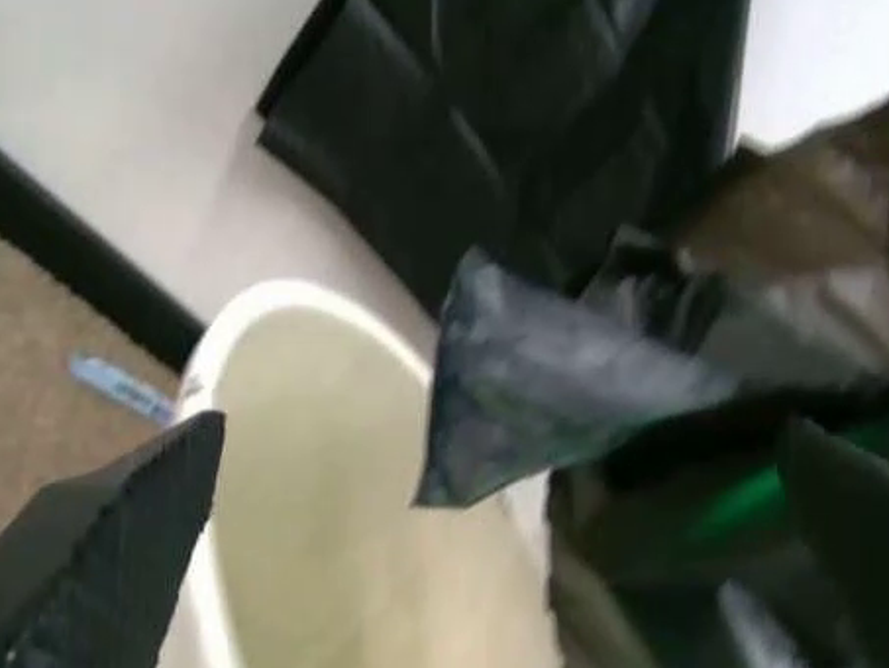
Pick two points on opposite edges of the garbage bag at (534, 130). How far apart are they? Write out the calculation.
True size ≈ 38.4 cm
Opposite edges: (263, 130), (731, 130)
Apparent size = 731 - 263 = 468 px
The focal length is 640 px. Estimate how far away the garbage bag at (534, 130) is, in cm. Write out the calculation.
Distance = focal length * true size / apparent size = 640 * 38.4 / 468 = 52.5 cm
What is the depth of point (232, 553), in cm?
42.0
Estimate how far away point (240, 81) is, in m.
0.490
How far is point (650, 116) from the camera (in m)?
0.523
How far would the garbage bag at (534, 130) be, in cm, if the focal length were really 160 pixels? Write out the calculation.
Distance = focal length * true size / apparent size = 160 * 38.4 / 468 = 13.1 cm
